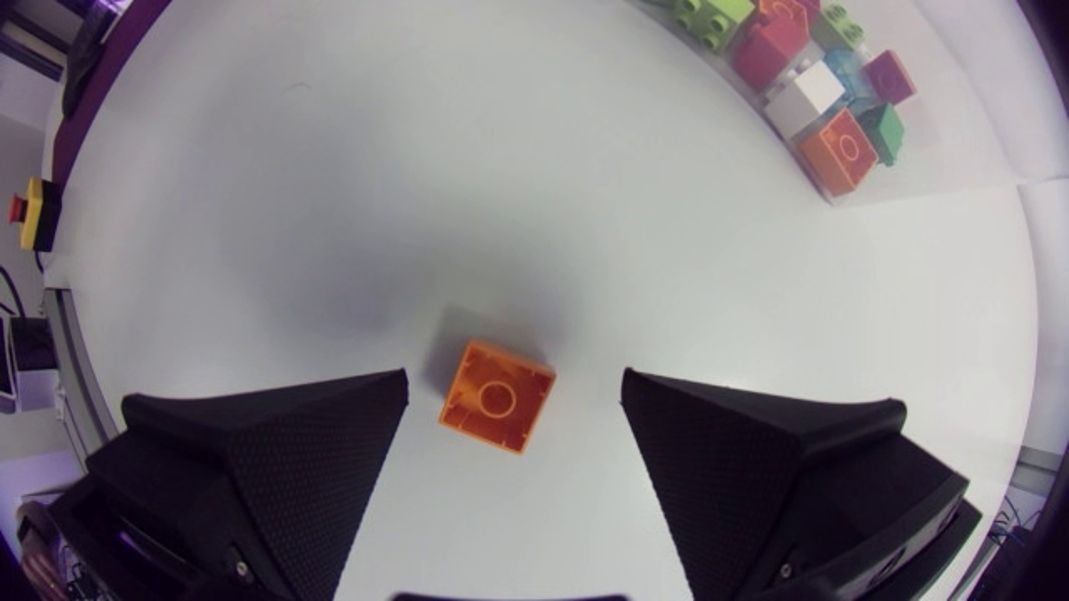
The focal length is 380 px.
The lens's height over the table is 0.15 meters.
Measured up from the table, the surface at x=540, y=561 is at 0.00 meters.
